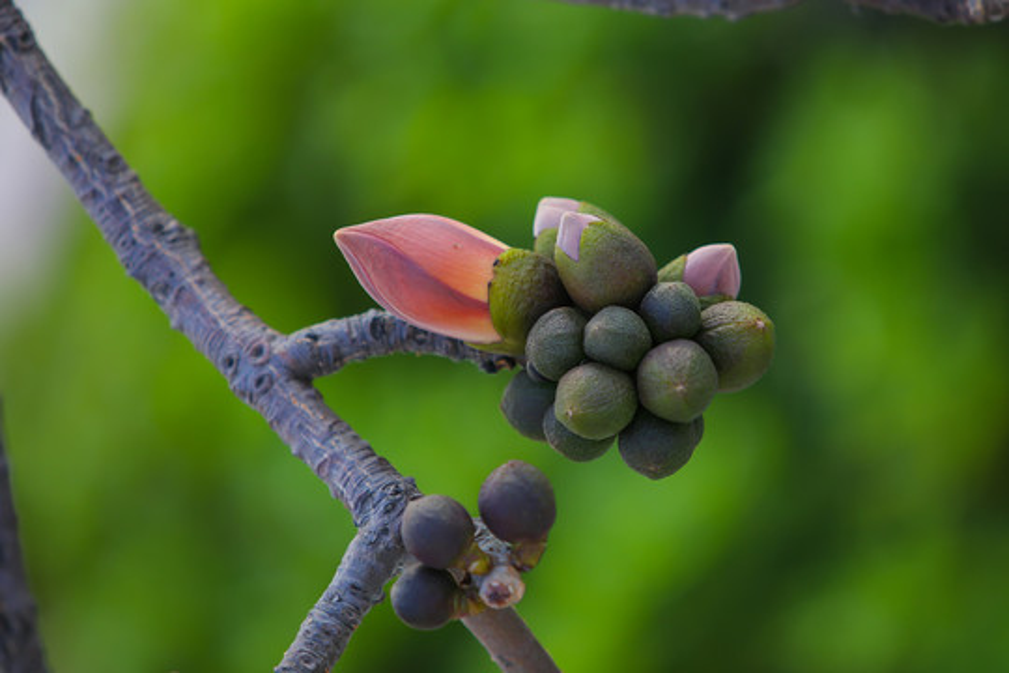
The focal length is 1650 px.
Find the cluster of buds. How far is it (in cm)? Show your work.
Pixel: (580, 322)
Edge pixels: (337, 236), (748, 386)
Size in the image = sqrt((748 - 337)^2 + (386 - 236)^2) = 438 px
Real size: about 10.5 cm
Depth = focal length * real size / size in the image = 1650 * 10.5 / 438 = 39.6 cm
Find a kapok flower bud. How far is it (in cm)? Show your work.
Pixel: (453, 279)
Edge pixels: (335, 238), (567, 301)
Size in the image = sqrt((567 - 335)^2 + (301 - 238)^2) = 240 px
Real size: about 6.0 cm
Depth = focal length * real size / size in the image = 1650 * 6.0 / 240 = 41.2 cm
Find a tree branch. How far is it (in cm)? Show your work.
Pixel: (374, 343)
Edge pixels: (277, 344), (512, 357)
Size in the image = sqrt((512 - 277)^2 + (357 - 344)^2) = 235 px
Real size: about 6.4 cm
Depth = focal length * real size / size in the image = 1650 * 6.4 / 235 = 44.9 cm
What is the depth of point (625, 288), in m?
0.397
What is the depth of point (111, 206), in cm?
48.8
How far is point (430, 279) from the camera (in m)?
0.410
